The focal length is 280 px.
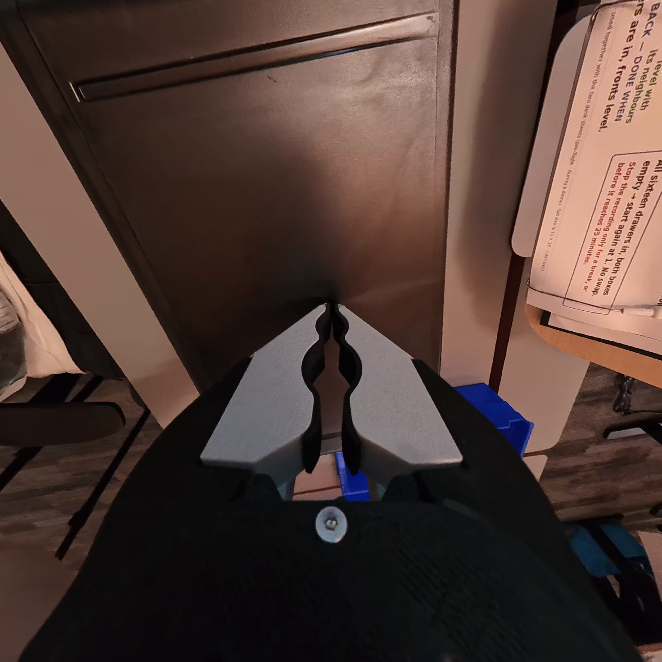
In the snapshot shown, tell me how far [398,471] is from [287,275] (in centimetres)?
10.7

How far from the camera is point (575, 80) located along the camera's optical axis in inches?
7.99

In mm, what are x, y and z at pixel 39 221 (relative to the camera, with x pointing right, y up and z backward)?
(-323, 122, -308)

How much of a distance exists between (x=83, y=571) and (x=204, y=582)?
23mm

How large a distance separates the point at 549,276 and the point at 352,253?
0.234 m

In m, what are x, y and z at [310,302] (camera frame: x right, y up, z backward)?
(-0.011, 0.016, -0.152)

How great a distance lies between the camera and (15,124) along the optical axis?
26.5cm

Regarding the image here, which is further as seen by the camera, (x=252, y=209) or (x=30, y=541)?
(x=30, y=541)

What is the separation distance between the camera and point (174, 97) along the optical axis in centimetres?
10.4

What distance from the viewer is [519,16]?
25.6cm

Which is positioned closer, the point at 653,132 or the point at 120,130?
the point at 120,130

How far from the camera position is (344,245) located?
139 mm

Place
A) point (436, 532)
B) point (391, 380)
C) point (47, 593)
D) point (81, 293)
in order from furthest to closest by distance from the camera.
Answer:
point (81, 293)
point (47, 593)
point (391, 380)
point (436, 532)

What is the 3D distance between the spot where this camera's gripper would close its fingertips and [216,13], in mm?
117

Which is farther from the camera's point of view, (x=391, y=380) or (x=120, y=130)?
(x=120, y=130)

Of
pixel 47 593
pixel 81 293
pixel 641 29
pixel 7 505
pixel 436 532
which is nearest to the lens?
pixel 436 532

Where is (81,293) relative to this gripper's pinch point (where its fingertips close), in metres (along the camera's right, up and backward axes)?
(-0.317, 0.033, -0.200)

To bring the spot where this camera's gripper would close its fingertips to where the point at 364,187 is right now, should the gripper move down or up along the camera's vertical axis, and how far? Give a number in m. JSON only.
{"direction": "up", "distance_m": 0.051}

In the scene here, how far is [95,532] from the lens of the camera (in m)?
1.919

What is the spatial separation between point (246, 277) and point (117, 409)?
0.537 meters

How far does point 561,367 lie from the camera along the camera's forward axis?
0.490 meters

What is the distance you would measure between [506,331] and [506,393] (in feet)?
0.461

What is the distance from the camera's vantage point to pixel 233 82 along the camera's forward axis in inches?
4.08

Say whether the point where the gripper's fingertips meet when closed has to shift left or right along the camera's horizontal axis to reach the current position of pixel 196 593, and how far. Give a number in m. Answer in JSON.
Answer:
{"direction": "left", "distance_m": 0.020}

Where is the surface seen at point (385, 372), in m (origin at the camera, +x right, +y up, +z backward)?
(0.017, -0.013, -0.089)

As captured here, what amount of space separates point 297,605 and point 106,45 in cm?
16.6

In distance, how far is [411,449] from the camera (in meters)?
0.067
